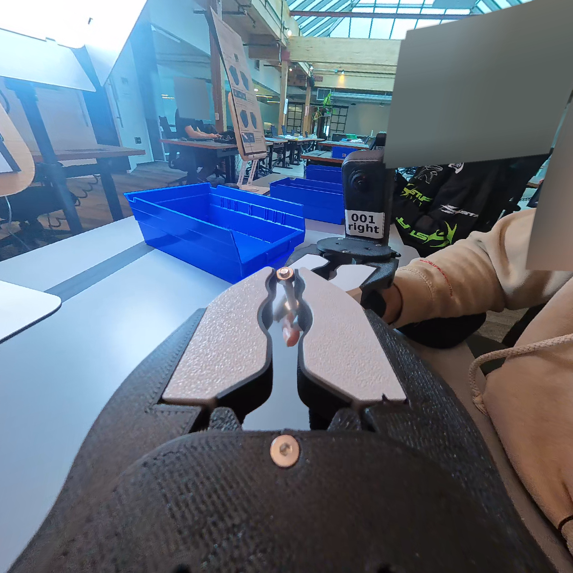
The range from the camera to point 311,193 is 81.0 cm.
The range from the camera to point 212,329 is 8.5 cm.
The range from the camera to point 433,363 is 30.0 cm.
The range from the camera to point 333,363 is 7.4 cm.
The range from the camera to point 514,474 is 20.3 cm.
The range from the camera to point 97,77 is 47.6 cm.
